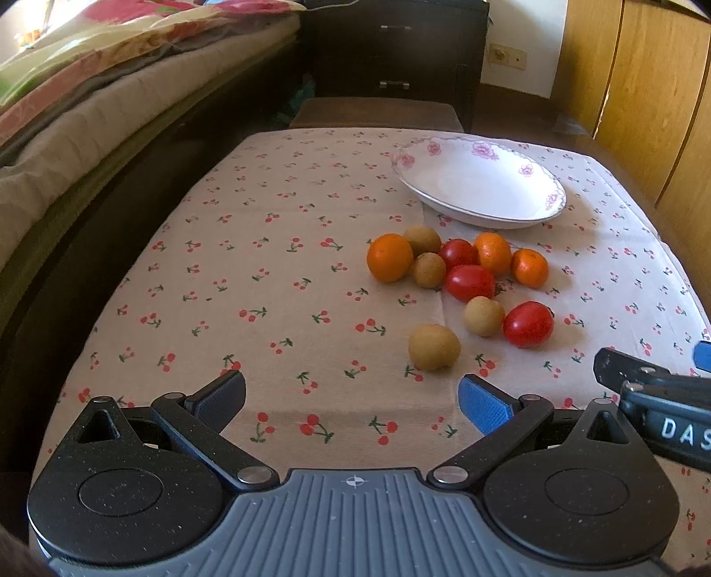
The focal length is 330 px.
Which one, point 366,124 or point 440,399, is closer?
point 440,399

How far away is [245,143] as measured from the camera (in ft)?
1.436

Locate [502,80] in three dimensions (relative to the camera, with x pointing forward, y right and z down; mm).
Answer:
(1110, 645, -962)

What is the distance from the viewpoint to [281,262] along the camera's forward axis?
0.845 feet

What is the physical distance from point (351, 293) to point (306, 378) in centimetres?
7.3

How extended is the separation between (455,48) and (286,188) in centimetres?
87.1

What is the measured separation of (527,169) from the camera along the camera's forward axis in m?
0.331

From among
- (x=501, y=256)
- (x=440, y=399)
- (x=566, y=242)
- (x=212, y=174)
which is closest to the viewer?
(x=440, y=399)

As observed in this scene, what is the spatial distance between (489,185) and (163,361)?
35.3 centimetres

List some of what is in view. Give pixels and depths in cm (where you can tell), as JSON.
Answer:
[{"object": "bed", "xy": [89, 89]}, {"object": "cherry-print tablecloth", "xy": [275, 265], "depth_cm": 25.4}, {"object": "empty white bowl", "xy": [479, 186], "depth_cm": 33.2}]

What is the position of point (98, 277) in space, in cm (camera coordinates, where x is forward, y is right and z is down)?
(23.3, -23.0, -2.1)

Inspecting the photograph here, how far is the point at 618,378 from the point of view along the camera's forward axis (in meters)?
0.103

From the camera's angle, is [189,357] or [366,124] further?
[366,124]

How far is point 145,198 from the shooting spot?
0.289 m

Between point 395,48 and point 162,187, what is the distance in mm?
870

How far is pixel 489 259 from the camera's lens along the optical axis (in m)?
0.231

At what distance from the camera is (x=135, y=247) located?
28.0cm

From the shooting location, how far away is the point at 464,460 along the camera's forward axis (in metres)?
0.063
